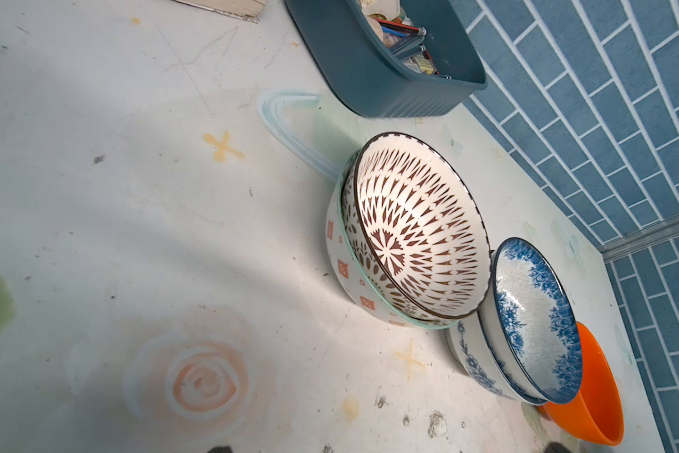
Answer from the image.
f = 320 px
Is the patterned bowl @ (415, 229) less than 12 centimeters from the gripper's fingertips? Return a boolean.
false

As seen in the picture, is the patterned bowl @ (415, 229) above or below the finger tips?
above

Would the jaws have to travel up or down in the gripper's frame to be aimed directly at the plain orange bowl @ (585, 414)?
down

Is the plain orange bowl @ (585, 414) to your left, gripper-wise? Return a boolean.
false

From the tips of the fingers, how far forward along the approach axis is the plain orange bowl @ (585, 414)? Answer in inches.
5 inches

